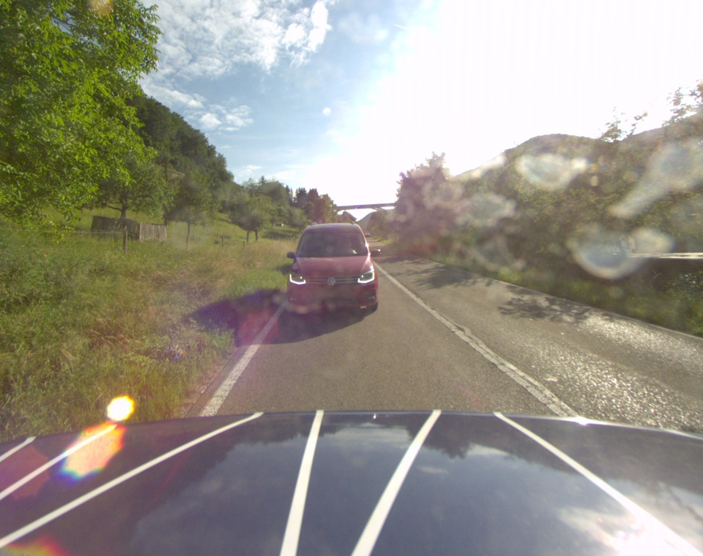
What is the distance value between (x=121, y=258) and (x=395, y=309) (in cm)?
771

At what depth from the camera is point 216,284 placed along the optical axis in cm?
864

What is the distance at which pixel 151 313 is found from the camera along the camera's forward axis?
538 centimetres

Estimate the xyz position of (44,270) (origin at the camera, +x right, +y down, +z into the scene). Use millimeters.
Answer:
(-6036, -130, 6285)

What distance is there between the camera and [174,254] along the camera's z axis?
1167cm

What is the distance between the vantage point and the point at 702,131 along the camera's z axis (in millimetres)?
8835

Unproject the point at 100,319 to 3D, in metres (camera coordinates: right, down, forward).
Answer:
(-4.16, 0.68, 5.47)

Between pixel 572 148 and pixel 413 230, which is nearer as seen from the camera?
pixel 572 148

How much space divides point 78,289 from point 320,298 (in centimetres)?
457

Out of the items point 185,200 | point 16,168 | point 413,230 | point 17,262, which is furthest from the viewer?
point 413,230

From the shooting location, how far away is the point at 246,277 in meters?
10.8

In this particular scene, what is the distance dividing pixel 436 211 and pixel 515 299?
54.9 ft

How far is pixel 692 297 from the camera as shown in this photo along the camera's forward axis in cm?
887

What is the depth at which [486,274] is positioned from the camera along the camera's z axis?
1215cm

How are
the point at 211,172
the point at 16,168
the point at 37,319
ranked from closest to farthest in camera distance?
the point at 37,319
the point at 16,168
the point at 211,172

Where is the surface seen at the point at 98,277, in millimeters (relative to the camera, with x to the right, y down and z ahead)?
(-5608, -16, 7201)

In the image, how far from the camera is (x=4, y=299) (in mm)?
5130

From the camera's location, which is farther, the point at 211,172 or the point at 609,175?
the point at 211,172

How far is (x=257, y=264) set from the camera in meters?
14.0

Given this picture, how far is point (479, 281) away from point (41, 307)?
1079 centimetres

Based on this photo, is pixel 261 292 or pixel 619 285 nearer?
pixel 261 292

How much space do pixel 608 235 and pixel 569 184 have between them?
9920 millimetres

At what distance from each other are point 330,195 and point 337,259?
59.8 metres
